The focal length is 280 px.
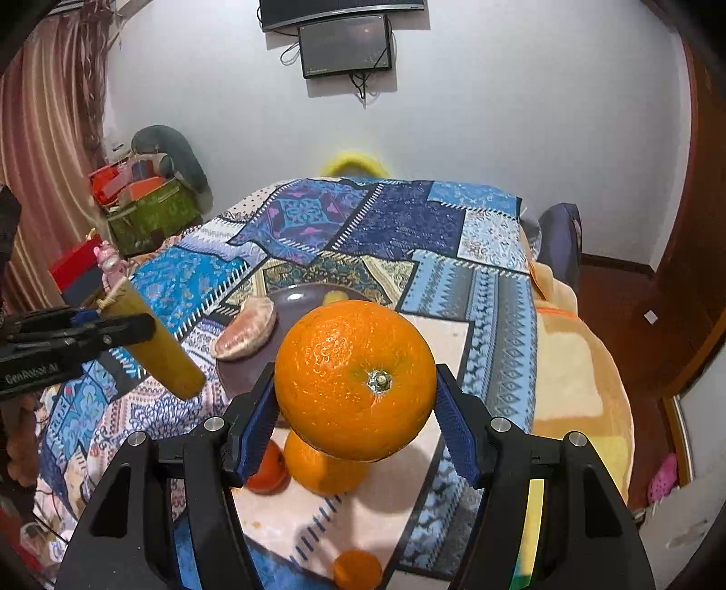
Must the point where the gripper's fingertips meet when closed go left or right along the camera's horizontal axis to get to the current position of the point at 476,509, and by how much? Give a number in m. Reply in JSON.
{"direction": "right", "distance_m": 0.095}

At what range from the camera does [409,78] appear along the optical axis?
92.2 cm

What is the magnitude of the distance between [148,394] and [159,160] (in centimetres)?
149.6

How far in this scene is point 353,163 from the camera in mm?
1227

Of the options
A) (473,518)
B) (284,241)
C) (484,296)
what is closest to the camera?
(473,518)

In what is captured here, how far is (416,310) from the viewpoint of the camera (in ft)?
1.13

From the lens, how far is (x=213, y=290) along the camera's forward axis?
1.244 ft

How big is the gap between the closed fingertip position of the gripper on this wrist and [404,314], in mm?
223

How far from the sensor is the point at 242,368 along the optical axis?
0.28m

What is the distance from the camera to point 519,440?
6.4 centimetres

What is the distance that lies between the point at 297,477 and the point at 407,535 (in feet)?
0.32

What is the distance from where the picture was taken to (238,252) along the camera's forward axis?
0.44 meters

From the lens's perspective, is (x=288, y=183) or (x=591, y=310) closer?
(x=288, y=183)

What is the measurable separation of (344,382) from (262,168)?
151.5 cm

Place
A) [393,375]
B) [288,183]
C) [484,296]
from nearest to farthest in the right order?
[393,375]
[484,296]
[288,183]

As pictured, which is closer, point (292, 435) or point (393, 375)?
point (393, 375)

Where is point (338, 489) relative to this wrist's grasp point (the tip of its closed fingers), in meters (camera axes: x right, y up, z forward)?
(-0.013, -0.099, 0.039)

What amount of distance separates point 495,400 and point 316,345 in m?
0.22

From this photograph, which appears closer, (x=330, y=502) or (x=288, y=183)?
(x=330, y=502)

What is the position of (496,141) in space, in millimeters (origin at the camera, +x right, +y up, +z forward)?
(648, 731, 1020)

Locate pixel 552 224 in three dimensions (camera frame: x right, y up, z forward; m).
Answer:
(0.930, 0.358, 1.046)

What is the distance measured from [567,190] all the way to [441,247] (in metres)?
1.23

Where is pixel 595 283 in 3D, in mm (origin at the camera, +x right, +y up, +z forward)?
(1385, 97, 1173)

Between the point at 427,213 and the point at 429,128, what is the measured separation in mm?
864

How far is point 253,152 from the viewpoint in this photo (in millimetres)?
1268

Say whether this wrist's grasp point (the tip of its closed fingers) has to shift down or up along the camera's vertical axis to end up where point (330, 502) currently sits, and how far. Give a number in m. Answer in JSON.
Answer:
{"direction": "down", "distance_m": 0.124}

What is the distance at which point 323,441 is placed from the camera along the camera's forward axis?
90 mm
